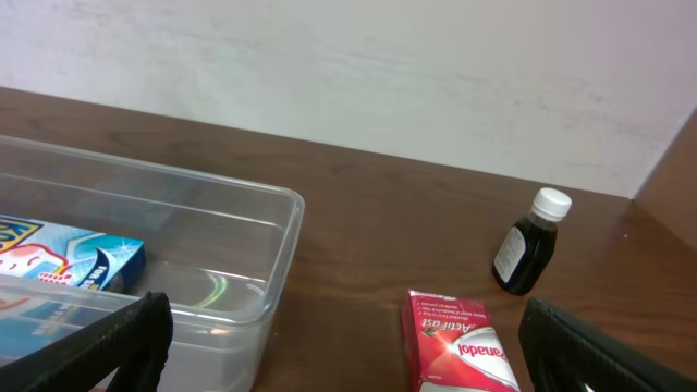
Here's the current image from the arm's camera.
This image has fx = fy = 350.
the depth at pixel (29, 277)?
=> 245 millimeters
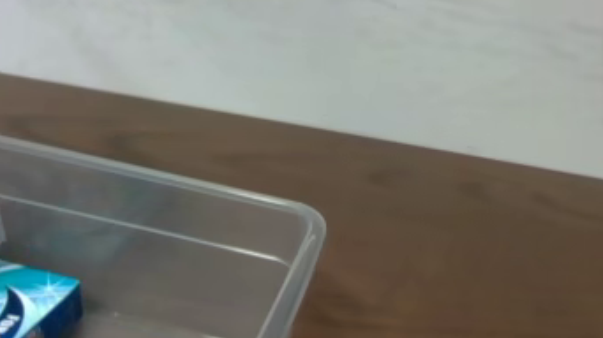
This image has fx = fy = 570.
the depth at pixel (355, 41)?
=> 573 millimeters
